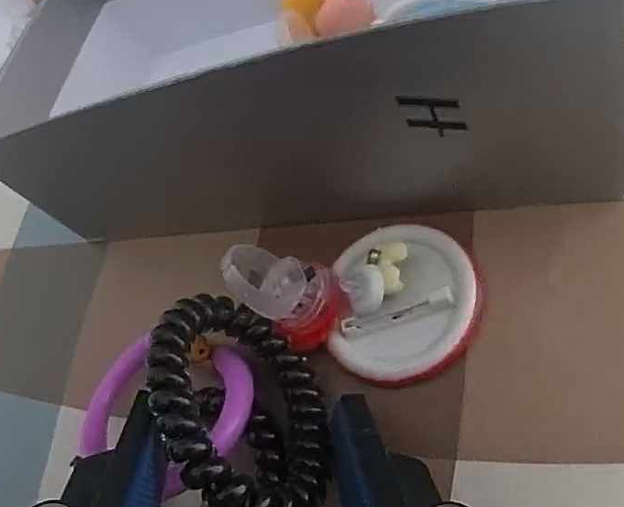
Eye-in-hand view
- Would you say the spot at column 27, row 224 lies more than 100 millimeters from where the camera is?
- Yes
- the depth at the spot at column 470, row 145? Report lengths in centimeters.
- 11.8 centimeters
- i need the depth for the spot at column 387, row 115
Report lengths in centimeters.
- 11.4 centimeters
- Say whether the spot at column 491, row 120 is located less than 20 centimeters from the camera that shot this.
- Yes
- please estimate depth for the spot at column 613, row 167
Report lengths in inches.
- 4.5 inches
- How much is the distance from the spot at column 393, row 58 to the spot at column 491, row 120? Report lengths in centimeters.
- 2.6 centimeters
